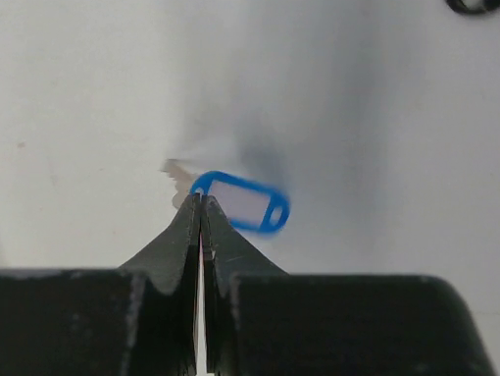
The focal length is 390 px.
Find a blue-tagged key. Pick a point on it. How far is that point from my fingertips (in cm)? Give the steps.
Where the fingertips would meet: pixel (201, 204), depth ≈ 14.9 cm
Blue-tagged key: pixel (255, 206), depth ≈ 18.7 cm
Ahead = object depth - fingertip depth = 18.7 - 14.9 = 3.8 cm
Right of the fingertips ≈ 2.6 cm
Down from the fingertips ≈ 0.5 cm
Straight-line distance = √(ahead² + right² + down²) = √(3.8² + 2.6² + 0.5²) = 4.6 cm
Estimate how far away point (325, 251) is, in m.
0.174
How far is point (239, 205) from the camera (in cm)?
19.1
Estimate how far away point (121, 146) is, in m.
0.223
